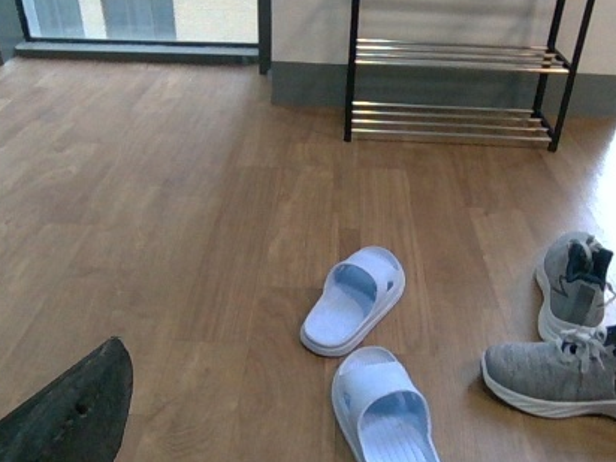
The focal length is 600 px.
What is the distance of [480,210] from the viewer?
111.1 centimetres

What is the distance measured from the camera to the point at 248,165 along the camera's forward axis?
1262 millimetres

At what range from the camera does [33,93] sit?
164.5 cm

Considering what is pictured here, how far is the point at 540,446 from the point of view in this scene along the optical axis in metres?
0.675

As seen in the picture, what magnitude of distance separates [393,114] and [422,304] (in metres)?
0.737

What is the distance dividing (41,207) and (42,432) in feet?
3.755

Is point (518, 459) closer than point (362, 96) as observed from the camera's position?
Yes

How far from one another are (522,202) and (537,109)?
468 mm

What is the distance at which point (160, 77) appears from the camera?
69.18 inches

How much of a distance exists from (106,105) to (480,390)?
122.0 centimetres

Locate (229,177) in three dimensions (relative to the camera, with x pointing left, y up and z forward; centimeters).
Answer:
(16.0, 11.0, 122.2)

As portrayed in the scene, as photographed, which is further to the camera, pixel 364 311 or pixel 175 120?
pixel 175 120

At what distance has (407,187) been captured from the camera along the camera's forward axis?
1180 mm

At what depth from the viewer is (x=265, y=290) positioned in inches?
35.53

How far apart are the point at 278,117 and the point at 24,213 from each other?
2.108 feet

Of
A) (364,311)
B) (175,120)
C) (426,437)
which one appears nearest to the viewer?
(426,437)

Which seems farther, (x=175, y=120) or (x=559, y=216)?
(x=175, y=120)

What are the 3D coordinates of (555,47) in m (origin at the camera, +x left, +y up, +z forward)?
(-0.597, 0.444, 1.428)

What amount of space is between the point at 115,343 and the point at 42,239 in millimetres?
1018

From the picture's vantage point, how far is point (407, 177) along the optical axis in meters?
1.224

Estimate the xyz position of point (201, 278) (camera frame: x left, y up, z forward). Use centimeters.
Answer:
(16.5, -7.4, 92.8)

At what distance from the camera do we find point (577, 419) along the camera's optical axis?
0.698 m

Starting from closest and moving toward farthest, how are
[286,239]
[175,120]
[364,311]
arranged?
[364,311]
[286,239]
[175,120]
